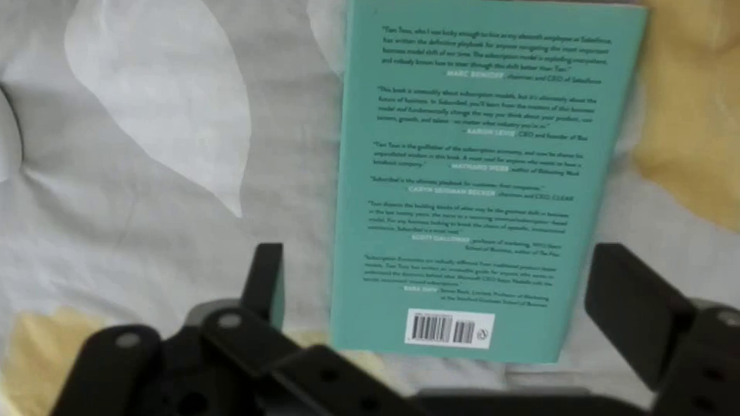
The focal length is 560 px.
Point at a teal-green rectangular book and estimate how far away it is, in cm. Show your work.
Position in the image: (474, 180)
Endpoints: (477, 359), (496, 0)
Size in pixels = √((496 − 477)² + (359 − 0)²) = 360 px
Physical size ≈ 24.0 cm
Distance from the camera = focal length × physical size ÷ size in pixels = 560 × 24.0 ÷ 360 = 37.3 cm
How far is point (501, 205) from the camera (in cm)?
35.7
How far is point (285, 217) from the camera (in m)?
0.379
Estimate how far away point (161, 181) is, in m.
0.372
